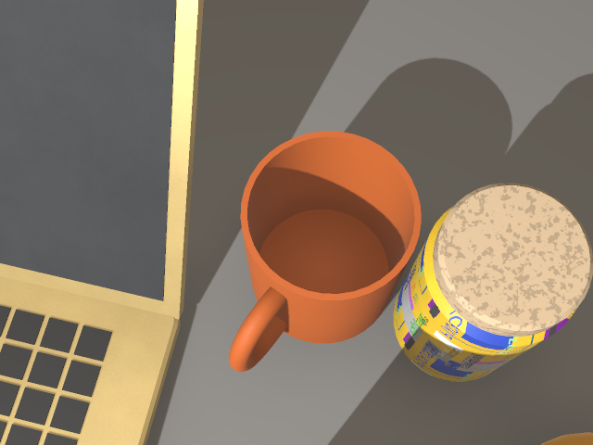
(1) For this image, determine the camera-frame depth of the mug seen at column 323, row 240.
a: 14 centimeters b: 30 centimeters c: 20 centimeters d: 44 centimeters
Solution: d
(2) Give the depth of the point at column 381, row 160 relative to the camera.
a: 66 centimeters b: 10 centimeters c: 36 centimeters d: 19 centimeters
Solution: c
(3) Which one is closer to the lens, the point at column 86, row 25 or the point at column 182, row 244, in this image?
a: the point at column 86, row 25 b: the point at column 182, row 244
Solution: a
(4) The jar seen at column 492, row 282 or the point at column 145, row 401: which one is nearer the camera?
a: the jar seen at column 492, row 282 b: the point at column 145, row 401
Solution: a
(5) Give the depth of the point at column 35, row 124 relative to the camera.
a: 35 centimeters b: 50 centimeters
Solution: a
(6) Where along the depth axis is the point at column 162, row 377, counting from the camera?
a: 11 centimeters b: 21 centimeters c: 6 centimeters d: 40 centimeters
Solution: d
